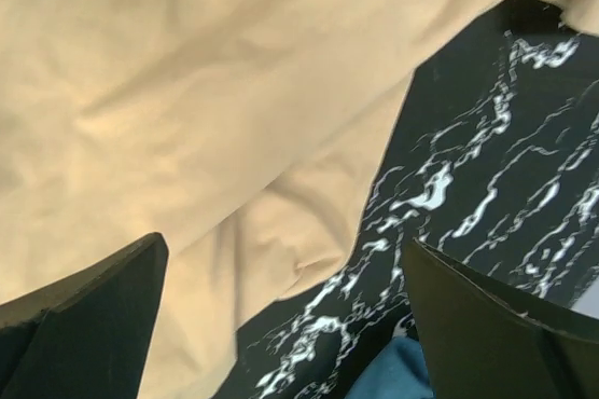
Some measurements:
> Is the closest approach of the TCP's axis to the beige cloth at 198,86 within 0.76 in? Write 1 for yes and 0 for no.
0
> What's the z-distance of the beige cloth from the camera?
I'd estimate 9.1 in.
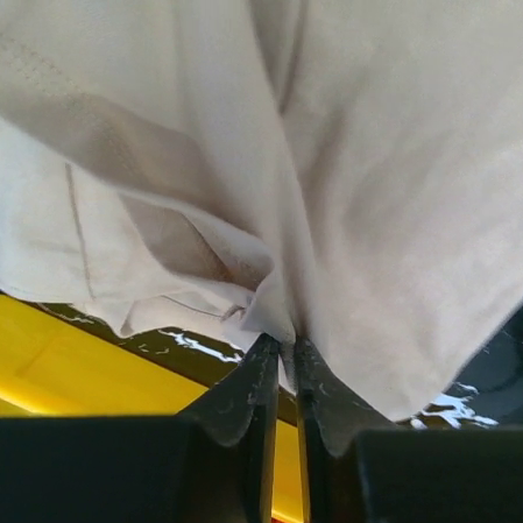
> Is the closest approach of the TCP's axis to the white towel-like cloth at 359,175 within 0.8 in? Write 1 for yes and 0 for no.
0
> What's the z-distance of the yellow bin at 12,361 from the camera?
I'd estimate 10.3 in.
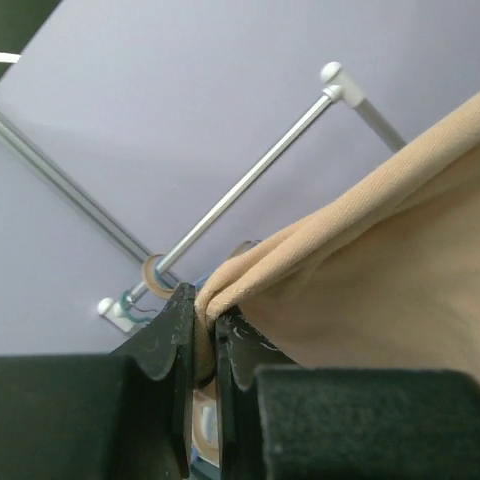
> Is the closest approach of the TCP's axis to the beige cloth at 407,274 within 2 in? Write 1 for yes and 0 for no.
0
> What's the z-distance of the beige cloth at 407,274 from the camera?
I'd estimate 6.6 in.
